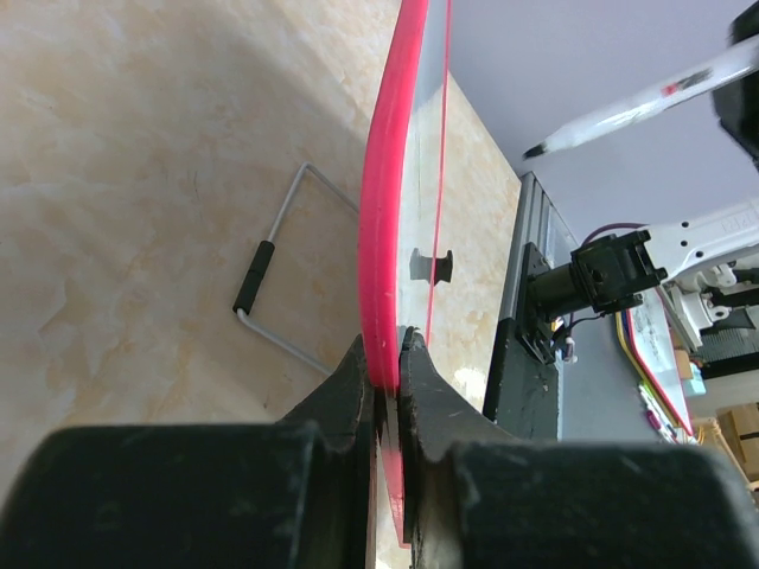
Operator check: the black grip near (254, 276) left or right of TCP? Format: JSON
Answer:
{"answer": "left"}
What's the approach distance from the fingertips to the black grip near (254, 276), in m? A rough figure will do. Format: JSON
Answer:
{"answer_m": 0.10}
